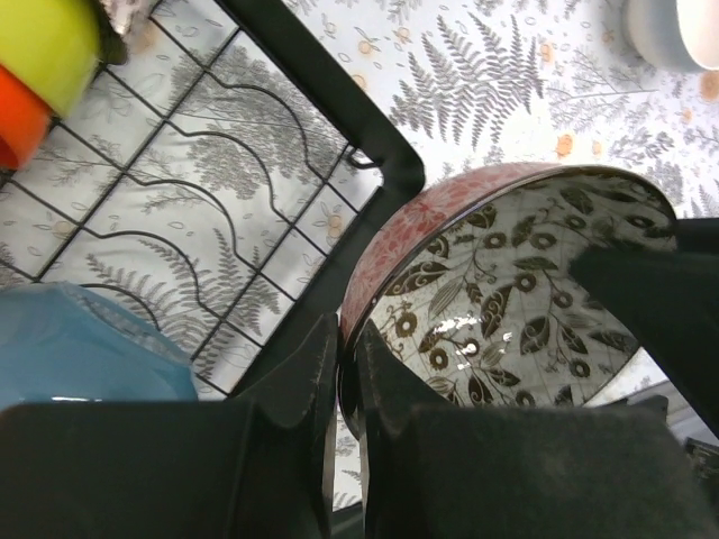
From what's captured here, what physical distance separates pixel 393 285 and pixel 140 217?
0.554 ft

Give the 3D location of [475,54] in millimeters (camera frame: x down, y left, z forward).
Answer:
(-169, -97, 338)

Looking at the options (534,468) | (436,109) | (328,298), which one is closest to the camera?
(534,468)

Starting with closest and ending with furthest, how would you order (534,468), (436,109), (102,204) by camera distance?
1. (534,468)
2. (102,204)
3. (436,109)

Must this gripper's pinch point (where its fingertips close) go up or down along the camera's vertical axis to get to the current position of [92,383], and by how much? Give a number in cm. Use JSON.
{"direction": "down", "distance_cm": 2.1}

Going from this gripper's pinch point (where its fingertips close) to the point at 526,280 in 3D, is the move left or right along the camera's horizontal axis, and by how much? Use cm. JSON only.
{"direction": "right", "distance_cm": 7.2}

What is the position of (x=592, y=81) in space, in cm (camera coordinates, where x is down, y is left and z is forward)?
(-17.5, -22.0, 39.6)

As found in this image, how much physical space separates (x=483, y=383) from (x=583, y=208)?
0.268 feet

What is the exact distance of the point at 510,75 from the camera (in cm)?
35.6

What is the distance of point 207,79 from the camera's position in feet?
0.851

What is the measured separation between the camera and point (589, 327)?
0.562 ft

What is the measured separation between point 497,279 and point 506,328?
2.2cm

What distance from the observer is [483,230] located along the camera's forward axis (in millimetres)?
166

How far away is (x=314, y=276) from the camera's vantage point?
0.989ft

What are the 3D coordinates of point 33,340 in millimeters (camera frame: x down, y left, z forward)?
(24, 114, 156)

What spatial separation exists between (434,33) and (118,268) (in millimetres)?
270

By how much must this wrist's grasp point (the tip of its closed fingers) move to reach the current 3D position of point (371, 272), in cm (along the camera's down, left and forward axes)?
(-1.8, -0.7, -2.7)

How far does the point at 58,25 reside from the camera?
0.498ft

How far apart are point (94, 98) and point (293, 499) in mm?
253

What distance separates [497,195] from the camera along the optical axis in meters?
0.109

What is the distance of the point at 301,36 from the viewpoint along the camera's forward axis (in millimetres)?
220

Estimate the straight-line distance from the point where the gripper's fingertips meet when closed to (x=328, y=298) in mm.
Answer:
144

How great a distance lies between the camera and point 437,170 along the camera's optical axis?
34.0cm

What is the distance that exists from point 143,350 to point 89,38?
12.5 cm

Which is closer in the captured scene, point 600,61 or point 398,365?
point 398,365

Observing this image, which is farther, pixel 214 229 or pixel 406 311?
pixel 214 229
